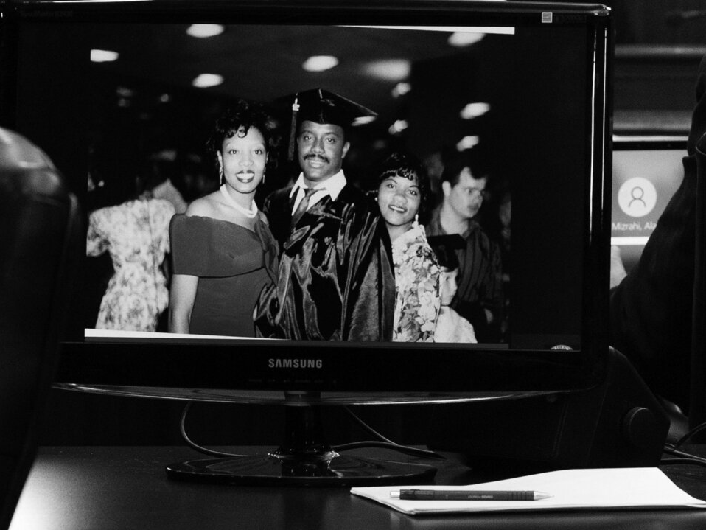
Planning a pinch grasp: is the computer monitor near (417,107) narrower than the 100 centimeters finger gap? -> yes
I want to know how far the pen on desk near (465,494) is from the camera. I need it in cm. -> It's about 132.6 centimeters away.
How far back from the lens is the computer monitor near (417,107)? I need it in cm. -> Roughly 148.2 centimeters.
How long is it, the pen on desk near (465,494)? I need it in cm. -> 13.2 centimeters end to end.
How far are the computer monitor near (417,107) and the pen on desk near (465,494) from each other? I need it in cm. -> Around 36.9 centimeters.
